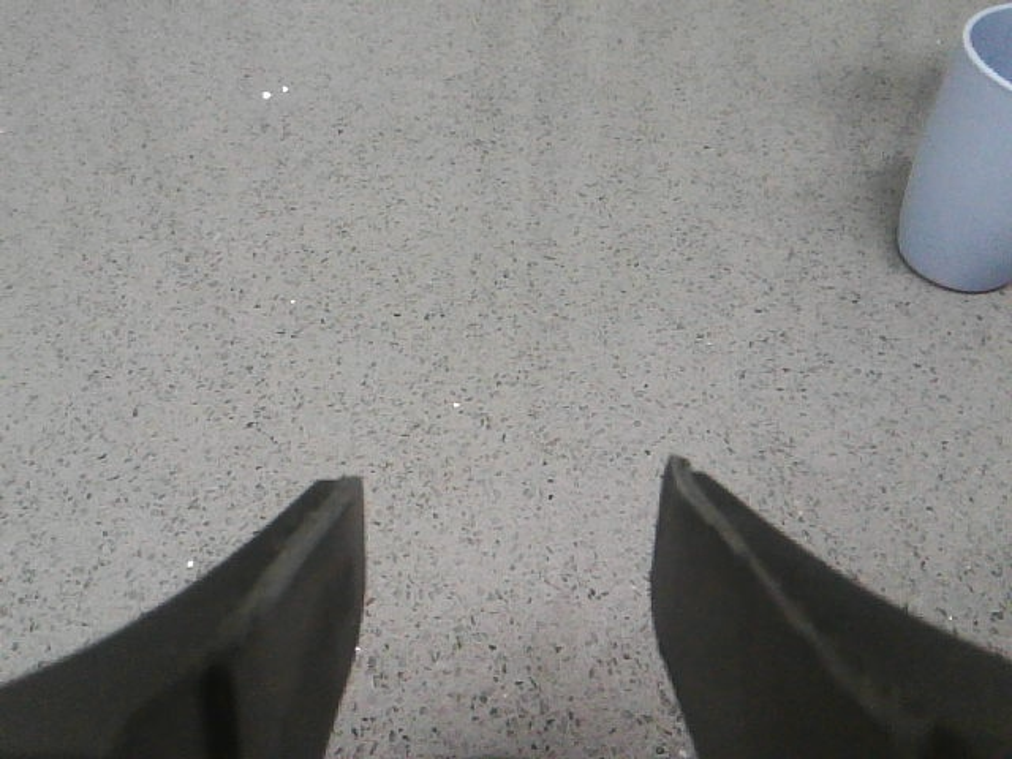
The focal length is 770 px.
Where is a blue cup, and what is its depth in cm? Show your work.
Pixel: (962, 165)
Opposite edges: (955, 51), (955, 290)
Size in the image = 290 − 51 = 239 px
Physical size ≈ 10.6 cm
Distance from the camera = focal length × physical size / size in the image = 770 × 10.6 / 239 = 34.2 cm
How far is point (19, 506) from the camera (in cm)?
29.8
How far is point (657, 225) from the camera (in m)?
0.39
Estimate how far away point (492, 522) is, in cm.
29.1
